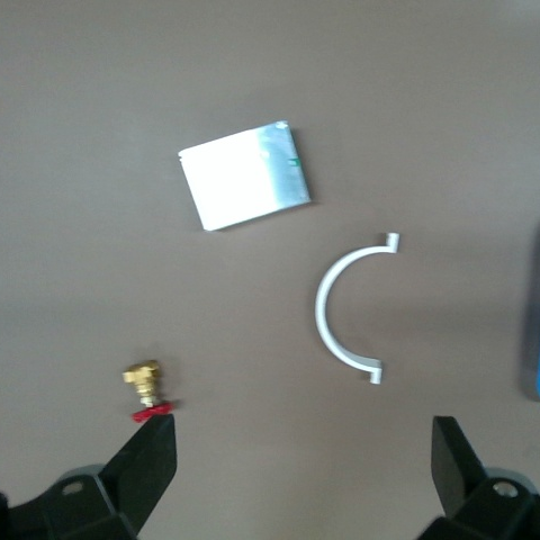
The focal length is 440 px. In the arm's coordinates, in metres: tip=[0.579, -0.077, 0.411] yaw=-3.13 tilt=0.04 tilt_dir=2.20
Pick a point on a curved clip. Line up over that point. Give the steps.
Curved clip: at (322, 306)
Where the gripper would land: (316, 284)
Offset right in the image ≈ 0.008 m
Offset up in the image ≈ -0.027 m
Image right, in the arm's axes = (cos(yaw), sin(yaw)) = (cos(-3.13), sin(-3.13)) = (-1.000, -0.012)
Image up, in the arm's axes = (-sin(yaw), cos(yaw)) = (0.012, -1.000)
Move = offset right * image right + offset up * image up = 0.008 * (-1.000, -0.012) + (-0.027) * (0.012, -1.000) = (-0.008, 0.027) m
Target = tip + move = (0.579, -0.077) + (-0.008, 0.027) = (0.571, -0.050) m
Distance to move = sqrt((-0.008)^2 + 0.027^2) = 0.028 m
Already lined up (within 0.02 m)? 0.028 >= 0.02, so no
